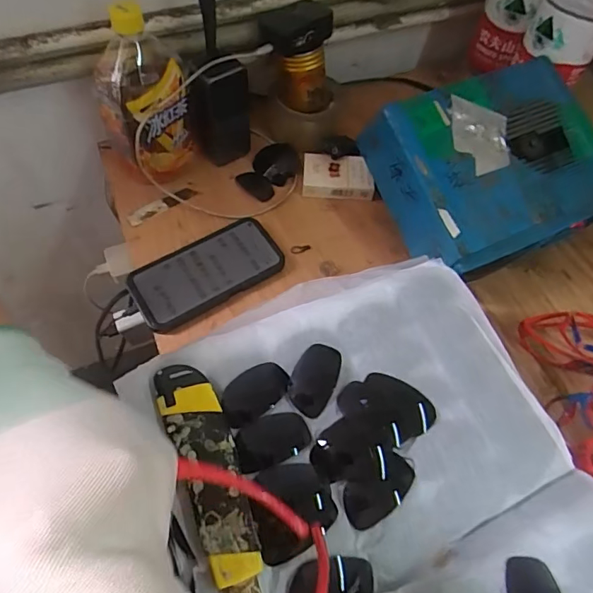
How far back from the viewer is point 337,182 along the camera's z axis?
23.88 inches

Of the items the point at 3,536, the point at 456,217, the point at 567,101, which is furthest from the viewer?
the point at 567,101

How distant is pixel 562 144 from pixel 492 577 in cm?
44.8

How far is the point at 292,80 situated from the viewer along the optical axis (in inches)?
23.48

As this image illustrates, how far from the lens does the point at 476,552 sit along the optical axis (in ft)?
1.062

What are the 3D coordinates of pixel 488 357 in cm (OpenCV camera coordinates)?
(15.0, 4.8, 38.2)

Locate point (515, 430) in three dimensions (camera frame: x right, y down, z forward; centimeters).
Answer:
(15.9, 9.7, 35.5)

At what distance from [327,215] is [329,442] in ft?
1.041

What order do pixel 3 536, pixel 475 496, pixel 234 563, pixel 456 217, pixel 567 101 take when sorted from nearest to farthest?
pixel 3 536 < pixel 234 563 < pixel 475 496 < pixel 456 217 < pixel 567 101

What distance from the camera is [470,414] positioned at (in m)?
0.362

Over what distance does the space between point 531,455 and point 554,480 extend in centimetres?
2.6

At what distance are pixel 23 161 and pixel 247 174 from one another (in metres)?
0.297

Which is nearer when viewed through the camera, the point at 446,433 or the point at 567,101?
the point at 446,433

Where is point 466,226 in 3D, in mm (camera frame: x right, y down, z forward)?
(168, -69, 479)

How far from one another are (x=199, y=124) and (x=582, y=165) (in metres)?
0.441

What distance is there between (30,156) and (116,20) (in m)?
0.258

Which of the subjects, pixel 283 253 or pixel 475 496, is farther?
pixel 283 253

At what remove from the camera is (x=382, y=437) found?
1.232 ft

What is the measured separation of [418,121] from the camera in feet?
1.653

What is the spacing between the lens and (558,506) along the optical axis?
1.103ft

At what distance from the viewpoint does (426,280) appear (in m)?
0.415

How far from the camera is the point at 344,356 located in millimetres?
384

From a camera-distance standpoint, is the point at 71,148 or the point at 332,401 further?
the point at 71,148
